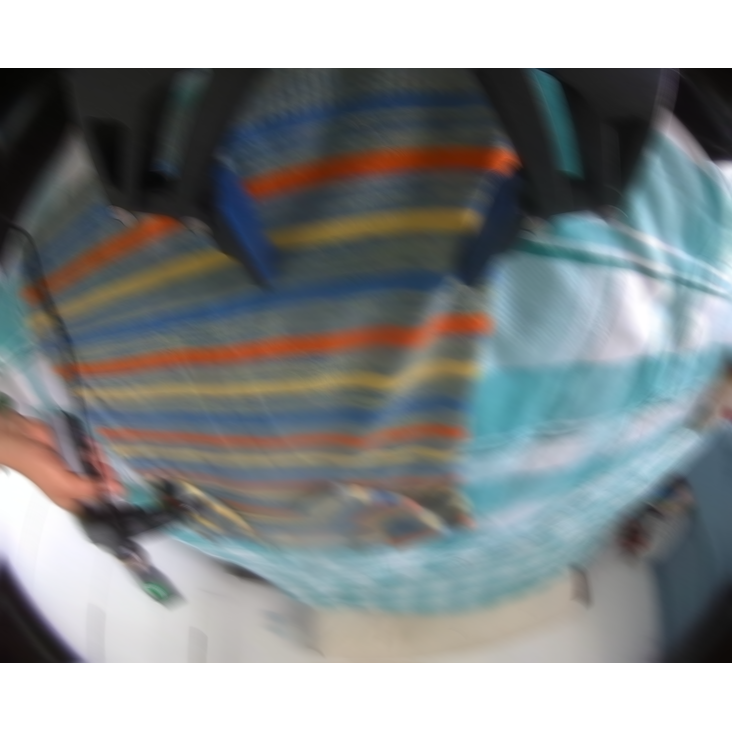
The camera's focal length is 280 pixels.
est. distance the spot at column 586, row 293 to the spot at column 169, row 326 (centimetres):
22.8
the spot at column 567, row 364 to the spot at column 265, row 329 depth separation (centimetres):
2.7
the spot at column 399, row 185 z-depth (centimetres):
9.0
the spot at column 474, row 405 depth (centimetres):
17.3
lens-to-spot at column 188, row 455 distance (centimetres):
20.5
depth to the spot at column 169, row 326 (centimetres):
12.3
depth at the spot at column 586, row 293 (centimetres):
11.9
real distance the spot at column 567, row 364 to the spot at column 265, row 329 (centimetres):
18.4
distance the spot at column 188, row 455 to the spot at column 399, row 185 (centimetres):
25.6
